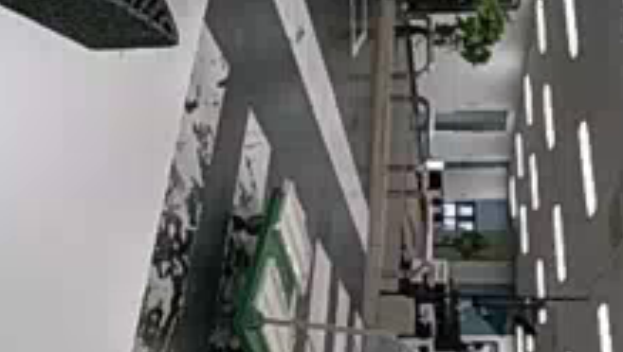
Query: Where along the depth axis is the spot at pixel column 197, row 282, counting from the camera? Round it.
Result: It's 263 cm away.
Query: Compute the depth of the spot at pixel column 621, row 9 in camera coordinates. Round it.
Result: The camera is 594 cm from the spot at pixel column 621, row 9.
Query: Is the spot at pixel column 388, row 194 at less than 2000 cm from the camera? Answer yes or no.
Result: yes
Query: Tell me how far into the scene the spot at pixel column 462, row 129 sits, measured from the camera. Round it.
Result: Depth: 1206 cm.
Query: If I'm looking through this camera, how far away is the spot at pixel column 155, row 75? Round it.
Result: Around 72 cm.
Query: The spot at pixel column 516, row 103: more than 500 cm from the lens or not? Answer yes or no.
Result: yes
